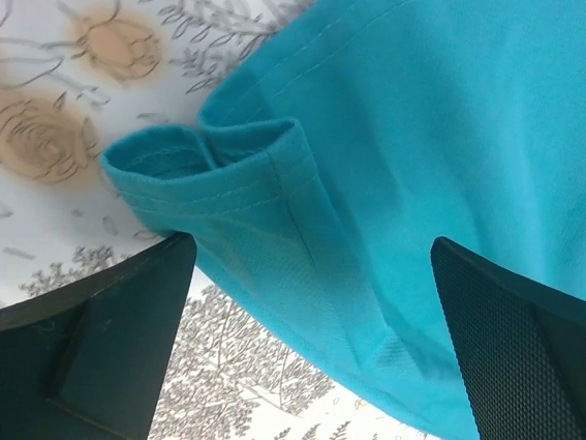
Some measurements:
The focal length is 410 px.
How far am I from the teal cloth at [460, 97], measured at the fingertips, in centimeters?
Estimated at 7.6 cm.
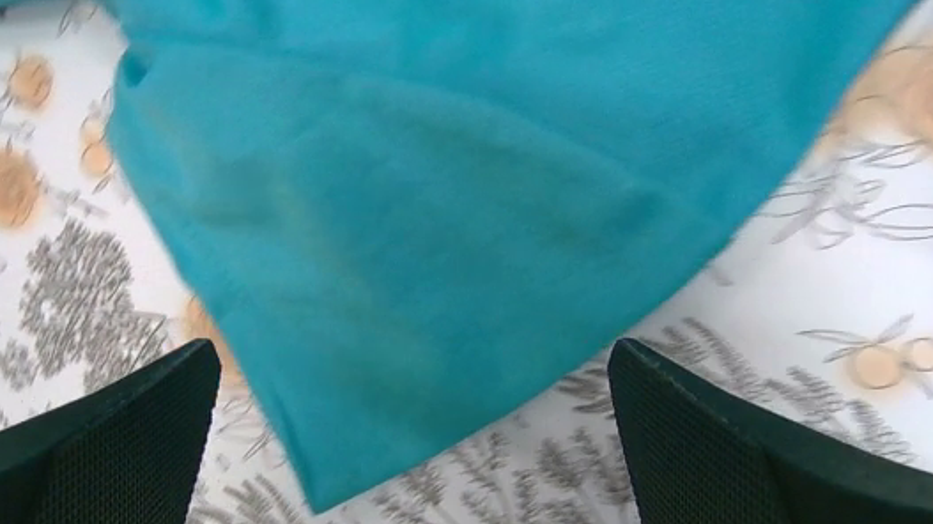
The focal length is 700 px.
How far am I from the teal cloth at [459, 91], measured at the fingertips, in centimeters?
Estimated at 7.7 cm.
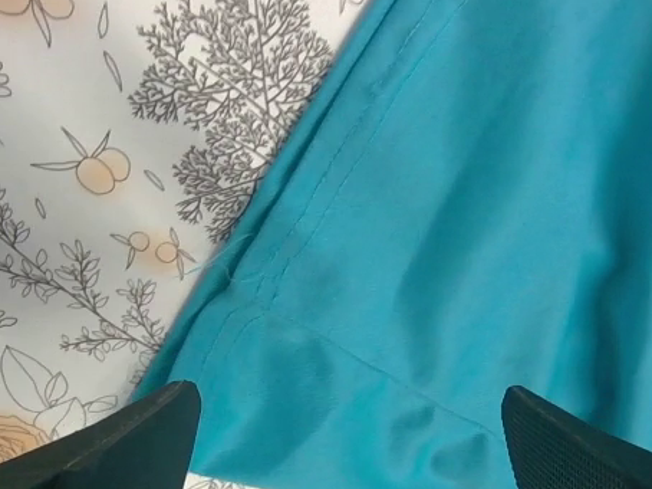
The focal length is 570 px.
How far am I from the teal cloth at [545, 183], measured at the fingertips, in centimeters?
Estimated at 12.1 cm.
